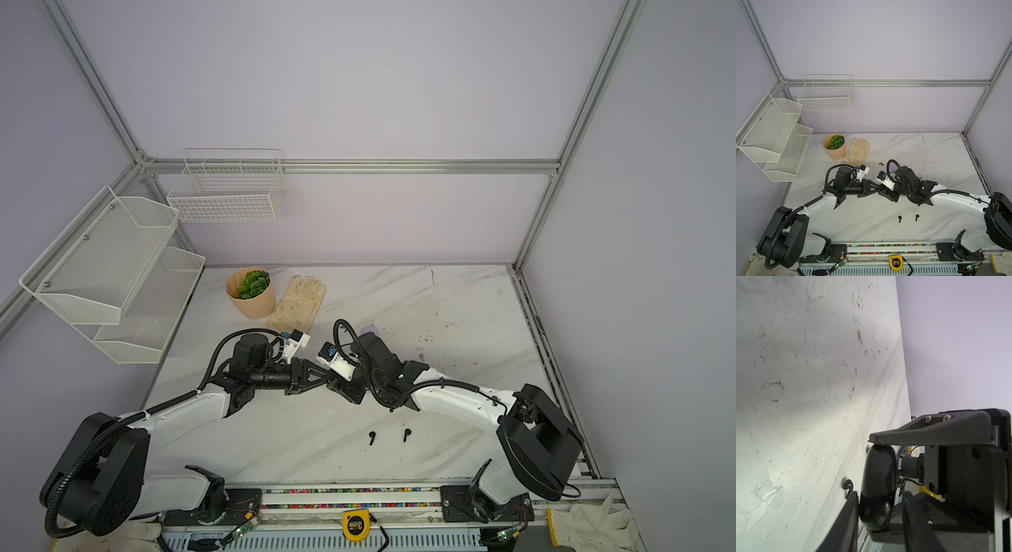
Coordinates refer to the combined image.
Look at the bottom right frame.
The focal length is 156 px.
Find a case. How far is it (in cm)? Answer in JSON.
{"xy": [879, 479], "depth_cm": 8.9}
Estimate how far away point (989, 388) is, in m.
0.619
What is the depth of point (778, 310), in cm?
17.0
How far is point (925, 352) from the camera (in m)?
0.668
